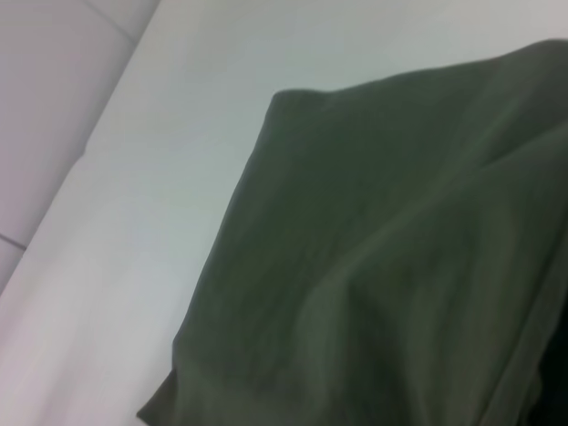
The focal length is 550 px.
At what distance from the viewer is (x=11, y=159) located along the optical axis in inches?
31.87

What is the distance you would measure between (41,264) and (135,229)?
22.1 centimetres

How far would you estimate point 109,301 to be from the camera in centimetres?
52.4

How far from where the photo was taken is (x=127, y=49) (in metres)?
0.932

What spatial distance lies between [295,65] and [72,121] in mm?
504

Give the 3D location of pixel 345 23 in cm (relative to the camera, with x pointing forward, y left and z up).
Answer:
(47.2, -5.2, 16.1)

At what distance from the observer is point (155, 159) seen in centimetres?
62.8

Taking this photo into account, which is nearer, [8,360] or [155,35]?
[8,360]

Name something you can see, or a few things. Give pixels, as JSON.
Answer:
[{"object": "folded cloth", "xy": [386, 270]}]

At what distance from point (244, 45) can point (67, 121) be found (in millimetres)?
392

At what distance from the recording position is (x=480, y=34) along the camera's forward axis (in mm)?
345

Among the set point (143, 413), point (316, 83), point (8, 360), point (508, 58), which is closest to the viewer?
point (508, 58)

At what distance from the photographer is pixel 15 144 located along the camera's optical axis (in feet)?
2.666

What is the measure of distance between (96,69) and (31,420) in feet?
1.867

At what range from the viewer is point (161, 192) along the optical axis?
0.568 meters

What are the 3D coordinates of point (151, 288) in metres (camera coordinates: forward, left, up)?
(0.478, 0.114, -0.065)

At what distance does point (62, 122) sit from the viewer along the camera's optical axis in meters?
0.859

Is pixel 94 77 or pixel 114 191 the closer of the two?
pixel 114 191
